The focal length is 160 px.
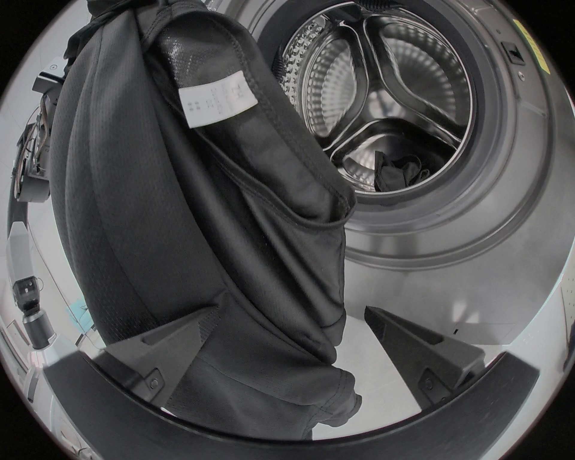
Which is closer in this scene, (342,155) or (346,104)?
(346,104)

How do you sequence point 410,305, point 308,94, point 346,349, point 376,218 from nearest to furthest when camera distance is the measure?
point 376,218 → point 410,305 → point 346,349 → point 308,94

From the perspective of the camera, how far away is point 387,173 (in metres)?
0.267

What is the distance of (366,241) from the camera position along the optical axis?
0.231m

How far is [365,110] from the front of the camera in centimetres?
30.7

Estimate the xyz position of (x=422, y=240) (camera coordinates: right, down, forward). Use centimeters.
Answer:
(17.5, 1.4, 16.2)

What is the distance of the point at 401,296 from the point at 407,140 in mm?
364

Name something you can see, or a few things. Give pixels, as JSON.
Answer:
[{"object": "white label", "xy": [218, 98]}]

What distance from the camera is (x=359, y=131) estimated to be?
356mm

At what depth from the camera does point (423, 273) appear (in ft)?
0.578

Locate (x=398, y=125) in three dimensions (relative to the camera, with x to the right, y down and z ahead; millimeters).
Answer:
(270, -252, 283)

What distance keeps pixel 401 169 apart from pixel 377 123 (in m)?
0.165

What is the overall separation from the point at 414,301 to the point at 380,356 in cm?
16.1

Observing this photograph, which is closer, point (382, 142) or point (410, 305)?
point (410, 305)

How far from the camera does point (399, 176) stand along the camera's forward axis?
24.6 centimetres

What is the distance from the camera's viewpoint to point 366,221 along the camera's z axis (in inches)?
7.70

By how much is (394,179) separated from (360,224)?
14.5cm

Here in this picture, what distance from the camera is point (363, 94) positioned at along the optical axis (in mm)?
281
